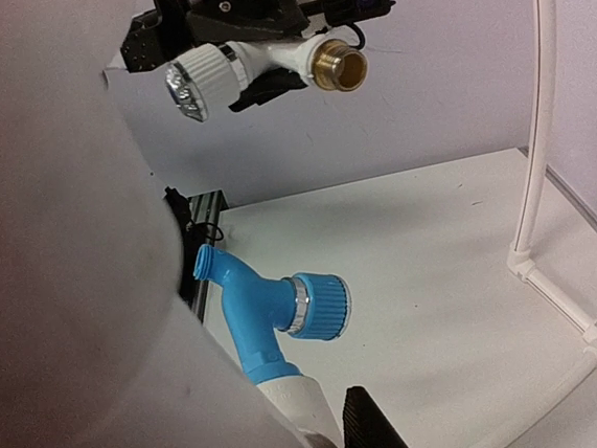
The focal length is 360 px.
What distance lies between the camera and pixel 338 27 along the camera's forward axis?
0.778 feet

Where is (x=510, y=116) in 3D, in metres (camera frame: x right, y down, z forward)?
(0.512, -0.252, 0.738)

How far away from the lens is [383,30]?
1.996 ft

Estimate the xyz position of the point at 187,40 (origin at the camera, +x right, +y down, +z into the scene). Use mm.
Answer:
(-105, -176, 303)

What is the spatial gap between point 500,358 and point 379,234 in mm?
295

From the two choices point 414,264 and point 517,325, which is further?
point 414,264

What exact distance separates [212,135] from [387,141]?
0.377 meters

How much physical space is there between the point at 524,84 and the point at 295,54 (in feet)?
2.569

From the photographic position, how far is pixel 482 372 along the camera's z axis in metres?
0.389

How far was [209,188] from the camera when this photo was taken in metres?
0.802

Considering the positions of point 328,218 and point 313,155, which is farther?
point 313,155

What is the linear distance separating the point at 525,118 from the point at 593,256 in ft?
1.414

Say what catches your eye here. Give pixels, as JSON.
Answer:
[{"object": "blue faucet", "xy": [268, 308]}]

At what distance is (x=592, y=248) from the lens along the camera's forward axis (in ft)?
1.524

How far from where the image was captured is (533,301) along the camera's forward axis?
43.6 centimetres

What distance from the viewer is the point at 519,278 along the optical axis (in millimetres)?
473

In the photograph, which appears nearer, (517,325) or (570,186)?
(517,325)

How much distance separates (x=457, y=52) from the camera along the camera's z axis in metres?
0.639
